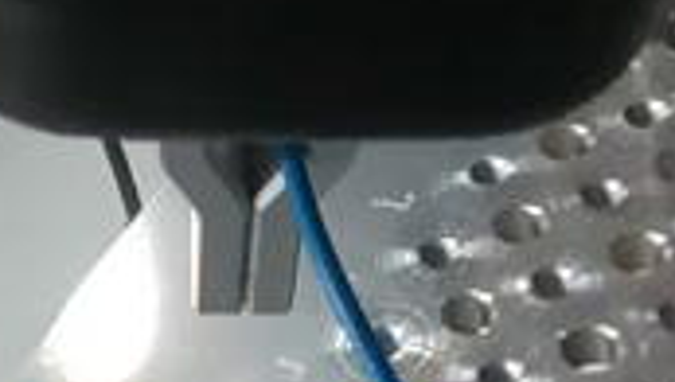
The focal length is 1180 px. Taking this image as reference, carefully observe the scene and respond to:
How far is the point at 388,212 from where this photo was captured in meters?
0.218

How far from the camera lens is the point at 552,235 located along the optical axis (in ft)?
0.676

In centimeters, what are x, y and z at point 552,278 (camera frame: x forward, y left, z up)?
(20.0, -3.4, -1.4)

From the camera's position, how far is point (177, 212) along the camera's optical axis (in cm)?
23.2

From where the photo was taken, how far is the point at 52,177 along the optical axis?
1334mm

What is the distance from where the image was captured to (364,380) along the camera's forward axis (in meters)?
0.195

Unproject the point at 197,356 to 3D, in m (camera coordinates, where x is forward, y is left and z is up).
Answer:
(0.205, 0.024, -0.029)

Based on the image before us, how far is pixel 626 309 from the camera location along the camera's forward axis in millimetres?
193

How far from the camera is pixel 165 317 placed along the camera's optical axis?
213 mm

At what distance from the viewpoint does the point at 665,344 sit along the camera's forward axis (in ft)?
0.612

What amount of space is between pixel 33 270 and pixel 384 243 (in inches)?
42.69
